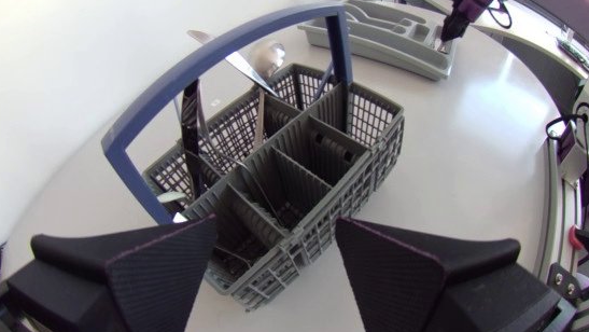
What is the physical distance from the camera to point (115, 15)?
1.272 ft

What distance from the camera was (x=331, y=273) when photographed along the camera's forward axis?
0.799 ft

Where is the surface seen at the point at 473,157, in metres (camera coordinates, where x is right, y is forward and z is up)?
(0.274, 0.300, 0.010)

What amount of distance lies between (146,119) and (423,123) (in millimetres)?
379

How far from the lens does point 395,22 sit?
0.58 metres

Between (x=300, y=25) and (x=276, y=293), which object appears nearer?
(x=276, y=293)

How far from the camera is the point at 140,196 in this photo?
12.6cm

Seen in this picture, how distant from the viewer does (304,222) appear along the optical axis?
16.0cm

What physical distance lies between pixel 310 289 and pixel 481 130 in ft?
1.21

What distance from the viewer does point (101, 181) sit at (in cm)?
36.8

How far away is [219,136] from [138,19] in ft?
1.62

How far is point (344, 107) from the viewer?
268 millimetres

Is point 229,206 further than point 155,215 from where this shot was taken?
Yes

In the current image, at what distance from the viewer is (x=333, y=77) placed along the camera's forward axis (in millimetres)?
250

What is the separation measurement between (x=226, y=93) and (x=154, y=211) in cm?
37.7

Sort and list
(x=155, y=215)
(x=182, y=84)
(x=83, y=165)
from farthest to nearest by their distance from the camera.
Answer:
(x=83, y=165) > (x=155, y=215) > (x=182, y=84)

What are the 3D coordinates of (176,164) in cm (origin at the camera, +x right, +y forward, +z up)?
(-12.2, 23.2, 0.1)

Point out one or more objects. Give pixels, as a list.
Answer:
- basket [311, 167]
